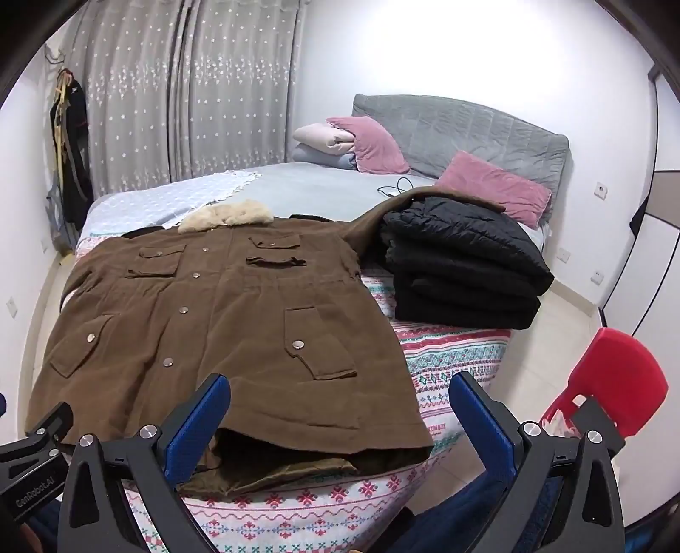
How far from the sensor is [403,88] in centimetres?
165.4

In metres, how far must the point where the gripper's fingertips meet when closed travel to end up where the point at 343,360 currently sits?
0.158

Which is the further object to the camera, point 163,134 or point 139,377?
point 163,134

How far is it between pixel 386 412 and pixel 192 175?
2690mm

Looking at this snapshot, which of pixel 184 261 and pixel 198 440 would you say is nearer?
pixel 198 440

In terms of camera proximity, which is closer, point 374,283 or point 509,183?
point 374,283

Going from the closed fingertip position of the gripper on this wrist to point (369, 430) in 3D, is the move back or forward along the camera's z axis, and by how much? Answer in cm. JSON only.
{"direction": "forward", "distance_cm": 7.2}

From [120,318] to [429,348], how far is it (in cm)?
44.3

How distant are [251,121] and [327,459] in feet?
9.831

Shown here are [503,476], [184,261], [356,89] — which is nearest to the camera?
[503,476]

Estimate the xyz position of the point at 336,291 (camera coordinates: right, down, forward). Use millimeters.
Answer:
(-3, -1, 391)

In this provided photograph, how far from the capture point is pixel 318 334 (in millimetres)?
315

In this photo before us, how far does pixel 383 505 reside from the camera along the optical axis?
0.544 ft

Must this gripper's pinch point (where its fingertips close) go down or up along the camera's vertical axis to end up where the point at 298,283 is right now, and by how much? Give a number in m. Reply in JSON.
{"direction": "up", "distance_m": 0.050}

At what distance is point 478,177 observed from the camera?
126.3cm

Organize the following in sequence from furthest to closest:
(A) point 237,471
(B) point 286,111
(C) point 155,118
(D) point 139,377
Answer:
1. (B) point 286,111
2. (C) point 155,118
3. (D) point 139,377
4. (A) point 237,471

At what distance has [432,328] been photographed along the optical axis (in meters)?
0.383

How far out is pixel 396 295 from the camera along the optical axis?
398 mm

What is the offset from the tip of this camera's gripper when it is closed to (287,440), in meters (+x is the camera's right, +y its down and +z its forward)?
(-0.041, 0.080, 0.046)

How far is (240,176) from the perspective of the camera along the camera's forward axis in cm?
122.7

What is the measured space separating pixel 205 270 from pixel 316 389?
0.986 ft

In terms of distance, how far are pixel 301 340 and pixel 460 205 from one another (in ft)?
1.066

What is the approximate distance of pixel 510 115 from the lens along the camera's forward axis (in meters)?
1.177

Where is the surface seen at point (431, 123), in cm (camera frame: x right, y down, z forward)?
(70.7, -128.7, 158.9)

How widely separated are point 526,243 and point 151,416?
551mm

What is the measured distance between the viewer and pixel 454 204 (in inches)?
14.59

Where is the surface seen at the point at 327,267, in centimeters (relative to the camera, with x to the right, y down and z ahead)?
(-1.9, -4.2, 44.6)
